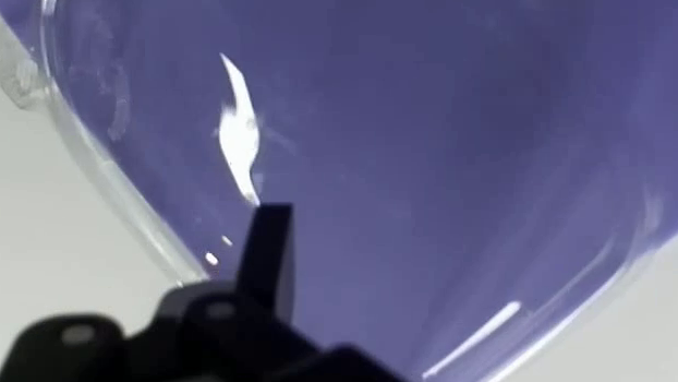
- farther from lens, the point at (73, 258) or the point at (312, 21): the point at (73, 258)
- lens-to-point at (505, 165) distance: 20.8 cm
- camera-to-point at (489, 248) distance: 21.4 cm
